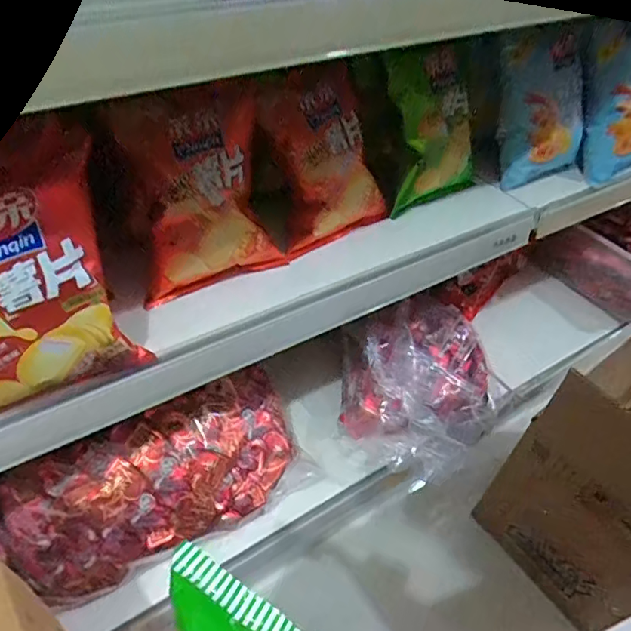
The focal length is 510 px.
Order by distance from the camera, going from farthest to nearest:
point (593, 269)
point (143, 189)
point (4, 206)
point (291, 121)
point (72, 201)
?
point (593, 269) > point (291, 121) > point (143, 189) > point (72, 201) > point (4, 206)

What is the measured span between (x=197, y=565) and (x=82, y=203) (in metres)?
0.290

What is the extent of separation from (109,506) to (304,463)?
302 millimetres

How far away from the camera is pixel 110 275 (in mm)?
561

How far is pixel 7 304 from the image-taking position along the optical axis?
37.6cm

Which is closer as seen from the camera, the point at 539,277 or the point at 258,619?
the point at 258,619

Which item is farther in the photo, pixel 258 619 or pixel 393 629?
pixel 393 629

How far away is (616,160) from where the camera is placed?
2.712 ft

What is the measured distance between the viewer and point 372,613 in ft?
2.770

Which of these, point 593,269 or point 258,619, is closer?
point 258,619

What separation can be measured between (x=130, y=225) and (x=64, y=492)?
31.8 cm

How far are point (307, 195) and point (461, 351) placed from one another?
1.331 feet

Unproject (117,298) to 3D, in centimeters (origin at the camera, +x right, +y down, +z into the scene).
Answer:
(-22.4, -1.9, 57.5)

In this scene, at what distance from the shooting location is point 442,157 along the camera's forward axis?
702 millimetres

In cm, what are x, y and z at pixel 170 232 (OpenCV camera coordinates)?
(-14.7, -8.4, 51.5)

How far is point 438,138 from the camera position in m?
0.686

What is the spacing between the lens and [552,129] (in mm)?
714

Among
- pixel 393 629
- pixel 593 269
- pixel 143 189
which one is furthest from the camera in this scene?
pixel 593 269

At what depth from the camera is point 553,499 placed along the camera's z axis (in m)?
0.741

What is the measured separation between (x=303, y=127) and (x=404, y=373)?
409mm

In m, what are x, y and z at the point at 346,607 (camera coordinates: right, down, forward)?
(0.052, 0.487, 0.845)

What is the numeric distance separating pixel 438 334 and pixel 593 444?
0.911ft

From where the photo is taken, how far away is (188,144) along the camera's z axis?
486 mm
